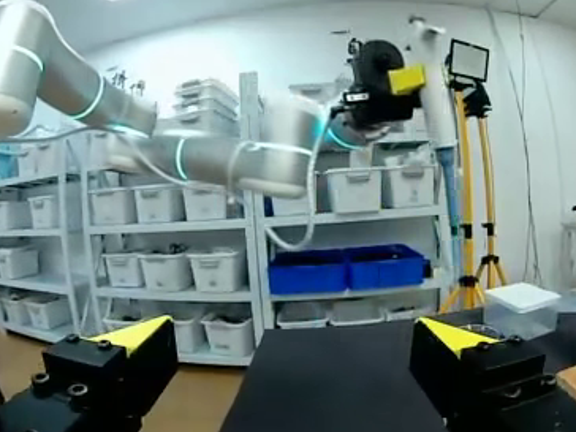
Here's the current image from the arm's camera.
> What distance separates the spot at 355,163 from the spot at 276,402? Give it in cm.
~143.3 cm
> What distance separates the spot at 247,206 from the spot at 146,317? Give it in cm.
~111.7 cm
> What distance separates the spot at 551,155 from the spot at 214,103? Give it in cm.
~263.7 cm
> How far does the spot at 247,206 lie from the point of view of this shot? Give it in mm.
~1839 mm
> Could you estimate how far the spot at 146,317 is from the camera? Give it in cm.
~211.4 cm
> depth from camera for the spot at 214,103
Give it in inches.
~74.0 in
